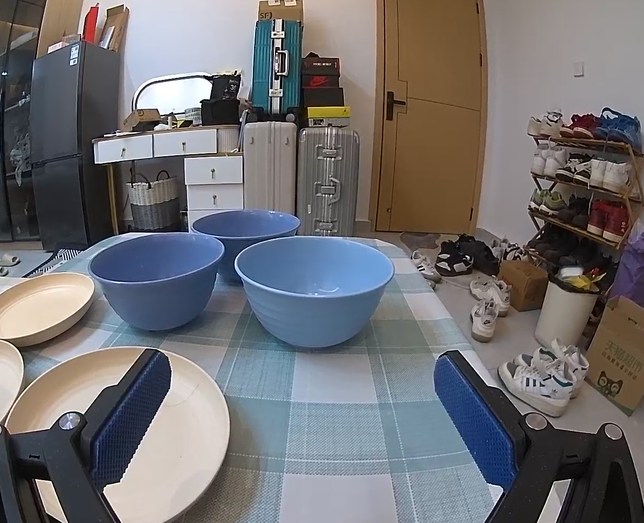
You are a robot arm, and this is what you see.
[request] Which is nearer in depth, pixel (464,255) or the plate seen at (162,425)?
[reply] plate seen at (162,425)
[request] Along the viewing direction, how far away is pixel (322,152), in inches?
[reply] 71
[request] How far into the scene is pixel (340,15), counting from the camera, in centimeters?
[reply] 194
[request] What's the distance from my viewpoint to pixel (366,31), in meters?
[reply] 2.01
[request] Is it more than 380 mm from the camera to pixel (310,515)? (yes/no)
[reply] no
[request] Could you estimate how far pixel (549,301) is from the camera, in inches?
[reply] 45
